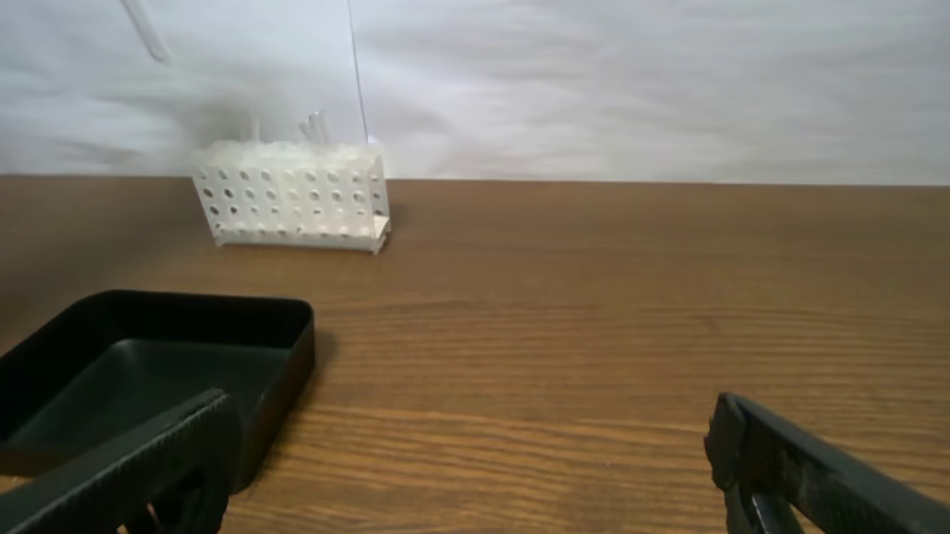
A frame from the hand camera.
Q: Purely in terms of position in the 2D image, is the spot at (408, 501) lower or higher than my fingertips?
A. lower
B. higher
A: A
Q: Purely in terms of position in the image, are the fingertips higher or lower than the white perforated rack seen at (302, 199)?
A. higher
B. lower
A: B
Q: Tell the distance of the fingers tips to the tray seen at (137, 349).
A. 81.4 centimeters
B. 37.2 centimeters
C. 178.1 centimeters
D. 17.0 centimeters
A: B
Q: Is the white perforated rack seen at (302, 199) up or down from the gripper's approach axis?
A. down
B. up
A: A
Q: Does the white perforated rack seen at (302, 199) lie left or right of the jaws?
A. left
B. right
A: A
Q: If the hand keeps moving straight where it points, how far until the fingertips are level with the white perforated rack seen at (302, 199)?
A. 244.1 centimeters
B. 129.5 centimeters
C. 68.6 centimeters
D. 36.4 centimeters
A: D
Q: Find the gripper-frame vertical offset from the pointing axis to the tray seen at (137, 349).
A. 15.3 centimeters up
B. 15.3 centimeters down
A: B
